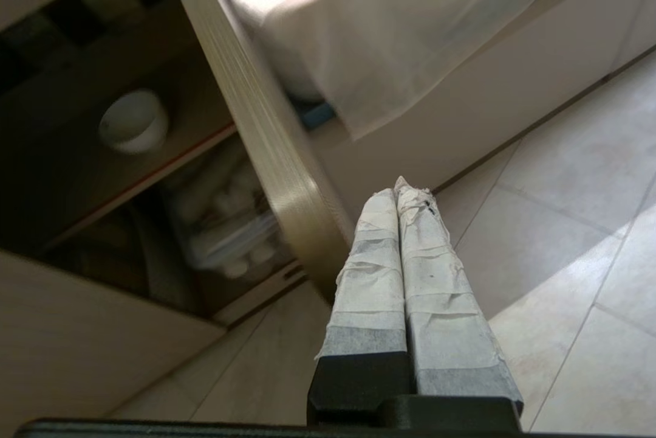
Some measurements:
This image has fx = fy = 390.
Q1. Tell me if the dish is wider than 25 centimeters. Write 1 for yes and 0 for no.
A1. 0

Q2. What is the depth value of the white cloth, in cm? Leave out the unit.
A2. 65.5

